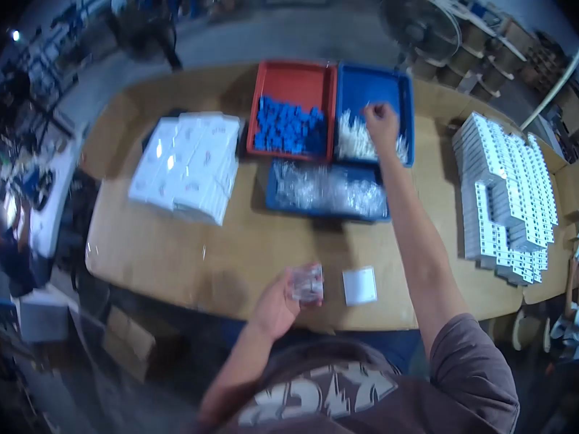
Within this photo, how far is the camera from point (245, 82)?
72.9 centimetres

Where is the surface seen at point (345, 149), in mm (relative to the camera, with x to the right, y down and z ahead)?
(158, -190, 593)

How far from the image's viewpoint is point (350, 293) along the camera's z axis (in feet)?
1.778

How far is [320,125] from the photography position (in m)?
0.611

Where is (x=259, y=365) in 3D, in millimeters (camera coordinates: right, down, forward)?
(-56, 273, 343)

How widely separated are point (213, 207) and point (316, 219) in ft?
0.889

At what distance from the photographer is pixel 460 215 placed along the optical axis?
23.13 inches

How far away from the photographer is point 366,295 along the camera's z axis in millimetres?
541

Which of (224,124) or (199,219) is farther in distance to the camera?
(199,219)

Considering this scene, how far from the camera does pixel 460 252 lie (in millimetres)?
557

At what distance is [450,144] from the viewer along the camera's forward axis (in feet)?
2.159

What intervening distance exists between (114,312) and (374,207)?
4.673 ft

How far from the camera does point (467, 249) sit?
538 millimetres

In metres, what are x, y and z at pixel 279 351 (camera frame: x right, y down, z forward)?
(-0.026, 0.326, 0.472)

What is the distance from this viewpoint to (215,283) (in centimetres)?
57.9

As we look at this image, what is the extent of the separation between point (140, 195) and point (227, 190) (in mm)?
256

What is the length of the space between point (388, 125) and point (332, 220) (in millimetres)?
286

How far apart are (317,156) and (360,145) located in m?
0.128

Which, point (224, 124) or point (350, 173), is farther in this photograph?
point (350, 173)

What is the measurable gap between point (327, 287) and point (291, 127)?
0.456 m
